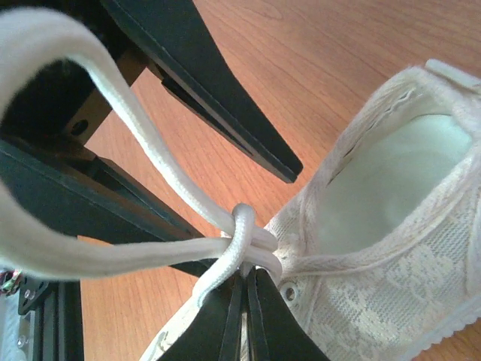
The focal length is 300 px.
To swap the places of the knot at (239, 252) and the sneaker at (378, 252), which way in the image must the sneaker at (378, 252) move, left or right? Left.
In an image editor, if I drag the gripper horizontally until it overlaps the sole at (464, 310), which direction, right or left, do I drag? Right.
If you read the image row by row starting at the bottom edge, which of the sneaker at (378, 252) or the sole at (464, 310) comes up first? The sole.
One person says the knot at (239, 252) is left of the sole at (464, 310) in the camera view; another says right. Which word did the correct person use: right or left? Left.
